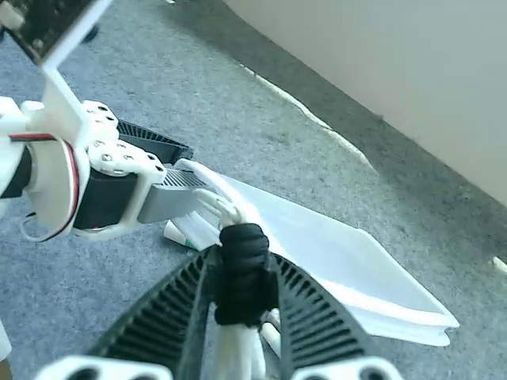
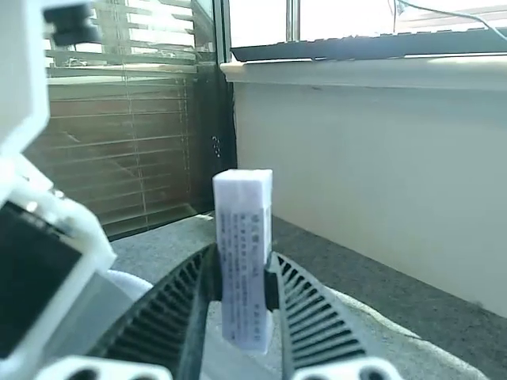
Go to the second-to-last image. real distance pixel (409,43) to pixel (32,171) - 45cm.
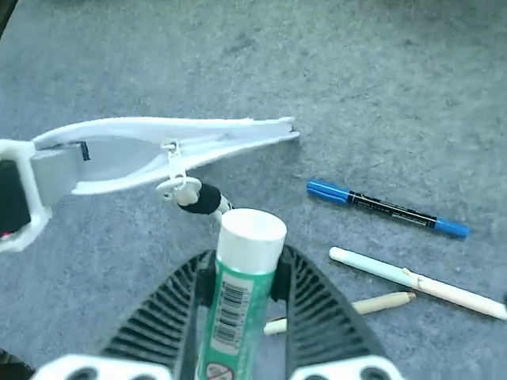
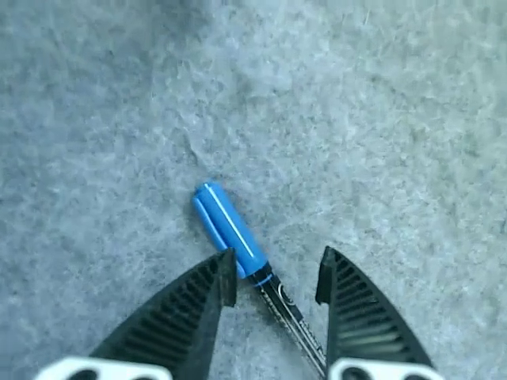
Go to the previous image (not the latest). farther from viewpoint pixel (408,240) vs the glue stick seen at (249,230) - Pixel (408,240).
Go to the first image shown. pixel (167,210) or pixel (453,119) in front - Pixel (167,210).
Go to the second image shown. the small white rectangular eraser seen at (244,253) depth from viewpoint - 12cm.
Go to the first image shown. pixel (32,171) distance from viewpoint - 14cm.
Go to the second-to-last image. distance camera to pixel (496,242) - 28cm.
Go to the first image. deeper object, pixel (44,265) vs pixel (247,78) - Pixel (247,78).
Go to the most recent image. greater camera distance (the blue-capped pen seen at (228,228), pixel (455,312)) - Pixel (455,312).
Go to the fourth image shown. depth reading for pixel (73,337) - 14cm.
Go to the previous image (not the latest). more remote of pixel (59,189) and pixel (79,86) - Pixel (79,86).
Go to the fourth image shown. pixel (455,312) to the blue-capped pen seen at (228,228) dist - 11cm.
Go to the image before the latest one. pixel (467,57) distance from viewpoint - 32cm.
